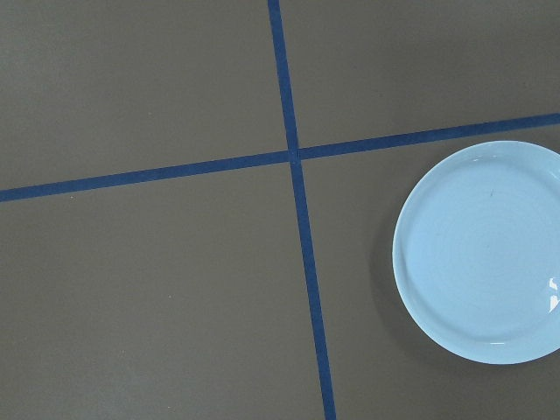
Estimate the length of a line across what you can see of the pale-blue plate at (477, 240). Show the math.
Real span ≈ 19.0 cm
Edge pixels: (476, 145), (476, 360)
Apparent span = 360 - 145 = 215 px
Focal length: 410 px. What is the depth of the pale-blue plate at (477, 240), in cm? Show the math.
Distance from the camera = focal length · real span / apparent span = 410 · 19.0 / 215 = 36.2 cm
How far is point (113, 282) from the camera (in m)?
0.373
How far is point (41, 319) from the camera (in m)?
0.375
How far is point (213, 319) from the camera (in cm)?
37.2
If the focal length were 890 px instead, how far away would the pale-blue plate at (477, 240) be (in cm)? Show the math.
Distance from the camera = focal length · real span / apparent span = 890 · 19.0 / 215 = 78.7 cm
